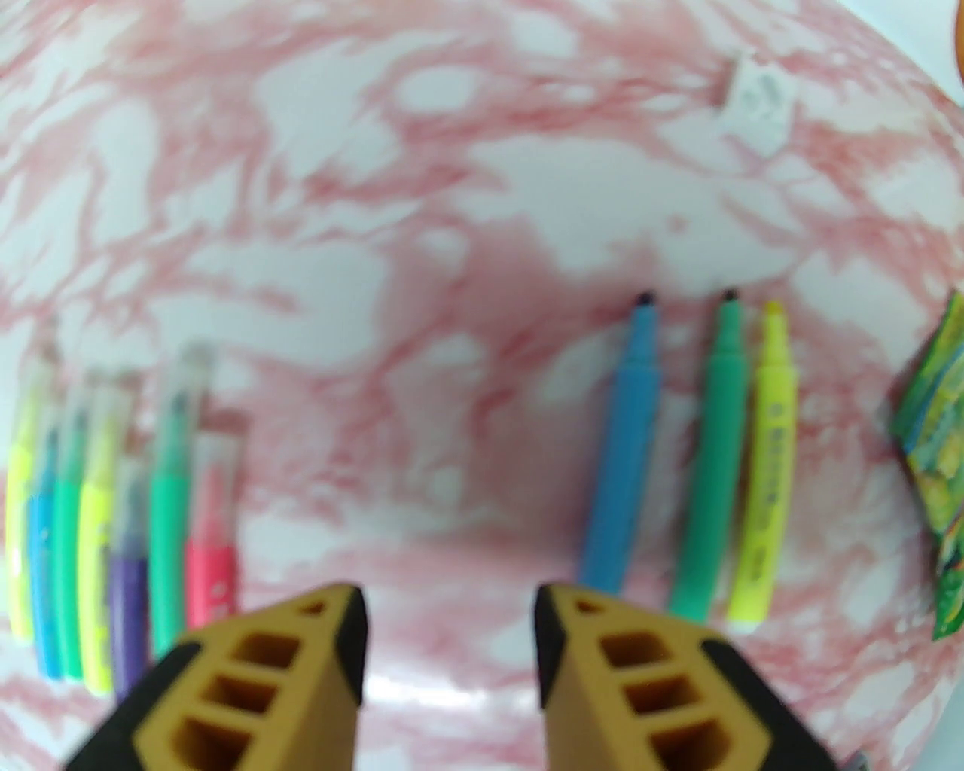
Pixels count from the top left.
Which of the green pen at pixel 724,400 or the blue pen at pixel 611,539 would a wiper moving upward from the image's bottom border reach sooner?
the blue pen
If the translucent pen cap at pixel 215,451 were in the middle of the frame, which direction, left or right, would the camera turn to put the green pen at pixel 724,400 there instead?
right
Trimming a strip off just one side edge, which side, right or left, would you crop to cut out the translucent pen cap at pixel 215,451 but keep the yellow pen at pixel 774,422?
left
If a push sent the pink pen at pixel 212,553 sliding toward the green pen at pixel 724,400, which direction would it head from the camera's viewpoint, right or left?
right
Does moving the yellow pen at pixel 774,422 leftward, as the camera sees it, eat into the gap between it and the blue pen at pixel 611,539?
yes
